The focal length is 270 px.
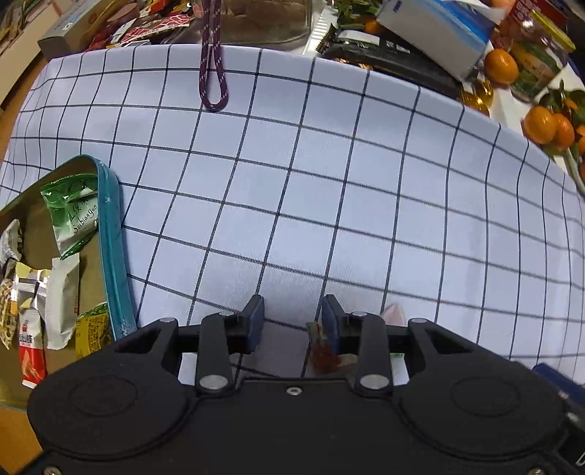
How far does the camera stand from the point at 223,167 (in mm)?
197

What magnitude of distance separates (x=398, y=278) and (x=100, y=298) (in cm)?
22.5

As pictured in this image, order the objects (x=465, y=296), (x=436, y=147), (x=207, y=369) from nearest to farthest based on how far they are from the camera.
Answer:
(x=207, y=369) < (x=465, y=296) < (x=436, y=147)

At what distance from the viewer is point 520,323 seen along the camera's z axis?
0.16m

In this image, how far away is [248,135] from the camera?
0.20 m

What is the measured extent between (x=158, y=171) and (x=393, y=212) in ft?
0.61

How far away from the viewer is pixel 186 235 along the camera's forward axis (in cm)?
18.5

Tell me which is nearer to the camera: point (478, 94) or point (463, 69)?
point (463, 69)

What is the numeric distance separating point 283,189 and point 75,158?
0.19m

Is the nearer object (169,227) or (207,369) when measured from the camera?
(207,369)

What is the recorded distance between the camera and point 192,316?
17.0 cm

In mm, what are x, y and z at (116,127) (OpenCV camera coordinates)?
(-162, -101, 194)

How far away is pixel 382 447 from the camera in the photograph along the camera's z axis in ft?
0.13

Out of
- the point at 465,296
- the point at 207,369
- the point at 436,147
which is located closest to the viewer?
the point at 207,369

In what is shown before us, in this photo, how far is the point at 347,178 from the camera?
0.19 metres

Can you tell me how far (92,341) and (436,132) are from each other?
0.965 feet

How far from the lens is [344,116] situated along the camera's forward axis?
7.47 inches

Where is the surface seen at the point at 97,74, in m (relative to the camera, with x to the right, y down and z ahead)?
(-0.197, -0.163, 0.181)

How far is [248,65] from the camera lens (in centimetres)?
17.7

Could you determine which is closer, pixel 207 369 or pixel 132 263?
pixel 207 369

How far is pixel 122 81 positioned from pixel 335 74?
193 millimetres

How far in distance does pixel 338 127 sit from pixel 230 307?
0.15 meters

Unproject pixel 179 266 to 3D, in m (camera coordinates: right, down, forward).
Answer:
(-0.082, 0.020, 0.180)
